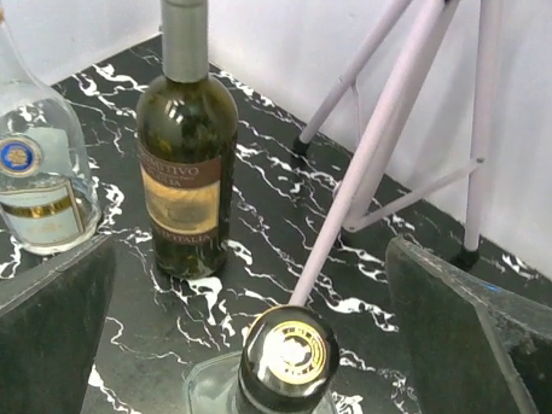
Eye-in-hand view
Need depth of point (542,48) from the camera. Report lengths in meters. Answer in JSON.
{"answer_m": 0.407}
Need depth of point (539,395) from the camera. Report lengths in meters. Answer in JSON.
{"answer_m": 0.074}
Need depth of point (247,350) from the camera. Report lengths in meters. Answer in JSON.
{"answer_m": 0.146}
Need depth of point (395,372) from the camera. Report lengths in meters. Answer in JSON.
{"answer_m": 0.431}
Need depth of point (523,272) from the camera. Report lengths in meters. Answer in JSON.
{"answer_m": 0.517}
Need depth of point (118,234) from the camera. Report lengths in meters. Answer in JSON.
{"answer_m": 0.481}
